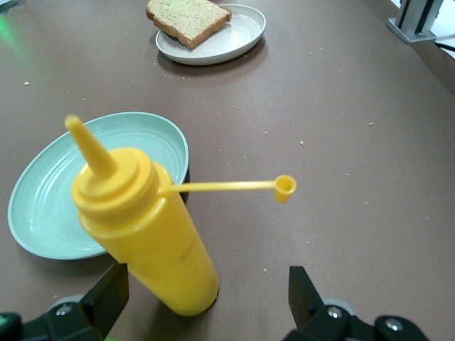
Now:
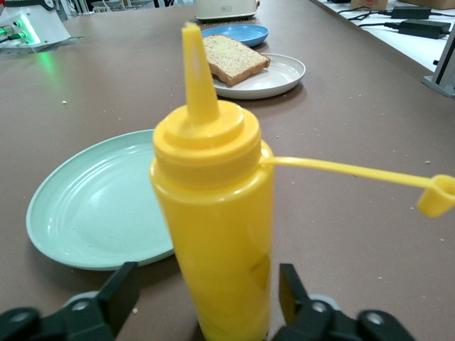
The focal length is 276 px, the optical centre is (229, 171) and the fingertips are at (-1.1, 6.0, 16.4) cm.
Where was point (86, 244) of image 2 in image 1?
[66, 234]
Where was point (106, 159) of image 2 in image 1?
[73, 149]
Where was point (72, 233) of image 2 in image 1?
[53, 225]
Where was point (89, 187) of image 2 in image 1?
[62, 179]
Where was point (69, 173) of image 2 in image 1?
[41, 168]
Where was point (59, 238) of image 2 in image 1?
[41, 232]
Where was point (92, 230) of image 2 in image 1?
[69, 220]
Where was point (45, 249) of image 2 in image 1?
[29, 246]
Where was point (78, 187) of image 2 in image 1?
[52, 181]
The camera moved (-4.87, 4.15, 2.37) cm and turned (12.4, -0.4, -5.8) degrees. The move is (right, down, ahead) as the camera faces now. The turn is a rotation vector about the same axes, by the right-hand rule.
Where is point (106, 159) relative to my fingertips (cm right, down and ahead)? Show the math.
In image 1: (73, 149)
Lens distortion: small
With the camera's turn undone = (73, 149) rotated by (-12.4, 0.4, 5.8) degrees = (76, 193)
Shift in y = 193 - 159 = 34 px
Pixels from centre = 193 - 171 = 22 px
Depth = (focal length * move down - pixels from centre * move ahead) / shift = (276 * 4.15 - 22 * 2.37) / 34 = (1145.4 - 52.14) / 34 = 1093.26 / 34 = 32.2 cm
Right of the camera = (x - centre x) * depth / focal length = (106 - 229) * 32.2 / 276 = -14.4 cm
Down from the camera = (y - centre y) * depth / focal length = (159 - 171) * 32.2 / 276 = -1.4 cm
From the fingertips = (right, down, depth) - fingertips = (-14.4, -1.4, 32.2) - (-1.1, 6.0, 16.4) = (-13.3, -7.4, 15.8) cm
If I closed now, would that point be between the fingertips? no
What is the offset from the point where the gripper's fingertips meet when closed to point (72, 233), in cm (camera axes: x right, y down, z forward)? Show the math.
In image 1: (53, 225)
Lens distortion: small
With the camera's turn undone = (53, 225) rotated by (-12.4, 0.4, 5.8) degrees = (37, 271)
Shift in y = 271 - 233 = 38 px
Pixels from centre = 271 - 171 = 100 px
Depth = (focal length * move down - pixels from centre * move ahead) / shift = (276 * 4.15 - 100 * 2.37) / 38 = (1145.4 - 237) / 38 = 908.4 / 38 = 23.9 cm
Right of the camera = (x - centre x) * depth / focal length = (72 - 229) * 23.9 / 276 = -13.6 cm
Down from the camera = (y - centre y) * depth / focal length = (233 - 171) * 23.9 / 276 = 5.4 cm
From the fingertips = (right, down, depth) - fingertips = (-13.6, 5.4, 23.9) - (-1.1, 6.0, 16.4) = (-12.5, -0.6, 7.5) cm
If I closed now, would that point be between the fingertips? no
